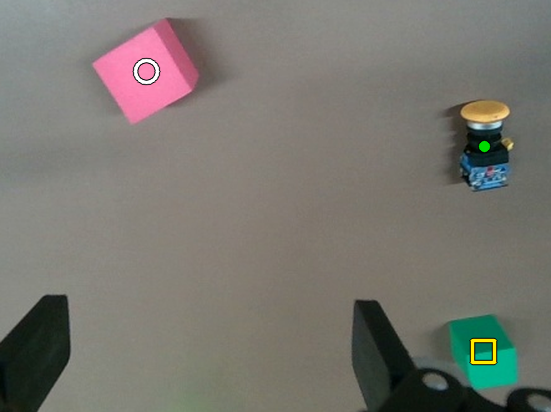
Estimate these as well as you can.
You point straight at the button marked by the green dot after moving 227 mm right and 36 mm up.
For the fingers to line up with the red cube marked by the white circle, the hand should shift 66 mm left.
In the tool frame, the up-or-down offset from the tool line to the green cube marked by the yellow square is 177 mm down.
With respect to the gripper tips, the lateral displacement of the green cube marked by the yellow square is 254 mm right.
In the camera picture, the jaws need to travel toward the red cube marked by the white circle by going up.
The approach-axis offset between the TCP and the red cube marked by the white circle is 228 mm.
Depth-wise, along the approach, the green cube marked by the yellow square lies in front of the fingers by 308 mm.
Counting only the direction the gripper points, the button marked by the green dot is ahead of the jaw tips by 271 mm.
